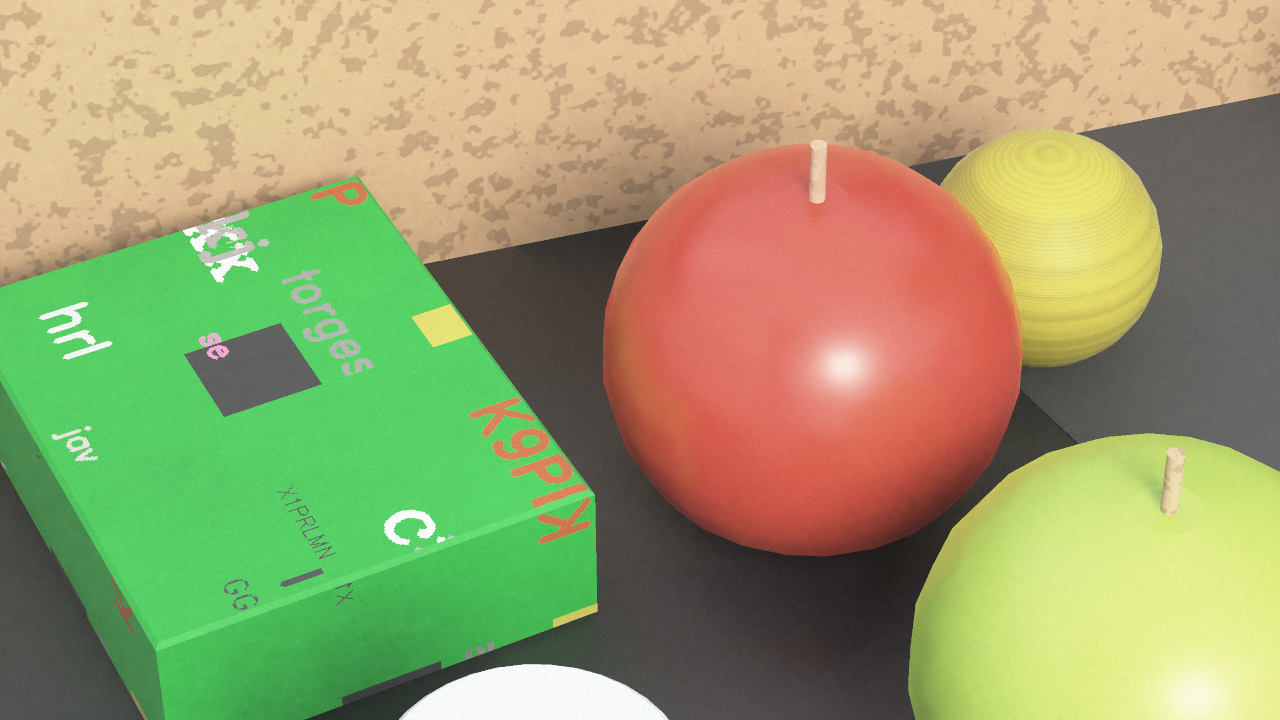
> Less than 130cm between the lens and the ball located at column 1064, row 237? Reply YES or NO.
YES
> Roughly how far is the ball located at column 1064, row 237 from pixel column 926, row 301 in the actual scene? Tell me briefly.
~5.0cm
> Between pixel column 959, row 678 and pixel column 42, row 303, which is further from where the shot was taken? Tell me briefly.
The farther one is pixel column 42, row 303.
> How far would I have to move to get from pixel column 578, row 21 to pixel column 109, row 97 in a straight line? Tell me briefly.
The distance is about 8.0cm.
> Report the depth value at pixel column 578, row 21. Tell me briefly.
Maybe 59.0cm.
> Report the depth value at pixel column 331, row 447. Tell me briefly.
It's 53.8cm away.
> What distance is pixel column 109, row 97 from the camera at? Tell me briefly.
Approximately 57.1cm.
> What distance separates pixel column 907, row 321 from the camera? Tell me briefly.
Maybe 51.9cm.
